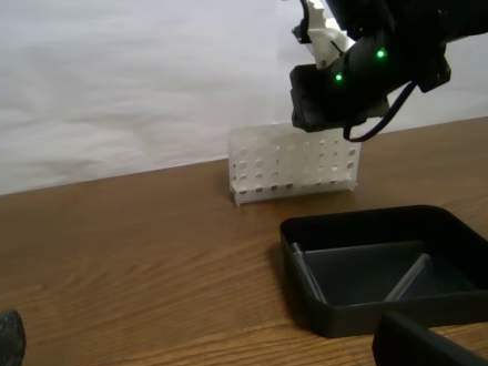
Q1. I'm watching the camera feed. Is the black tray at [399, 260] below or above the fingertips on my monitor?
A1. above

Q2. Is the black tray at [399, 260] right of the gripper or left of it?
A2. right

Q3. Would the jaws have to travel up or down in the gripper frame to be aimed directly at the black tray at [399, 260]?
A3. down

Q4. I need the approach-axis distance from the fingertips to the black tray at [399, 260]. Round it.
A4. around 10in

